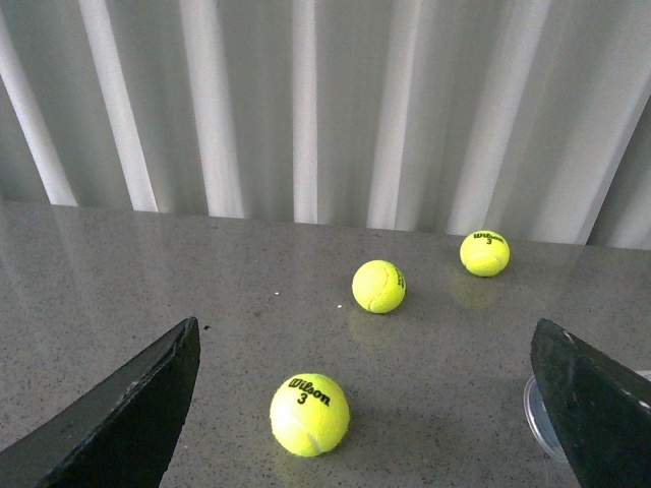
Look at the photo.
The point at (450,432) appears at a camera distance of 380 millimetres.
The point at (450,432) and the point at (95,28) sit about 691 millimetres from each other.
The point at (516,467) and the point at (395,197) differ in depth, and the closer of them is the point at (516,467).
Of the point at (129,399) and the point at (95,28), nearest the camera position is the point at (129,399).
As the crow flies, the point at (516,467) to the point at (114,142) is 736 millimetres.
The camera is separated from the point at (114,142) by 696 millimetres.
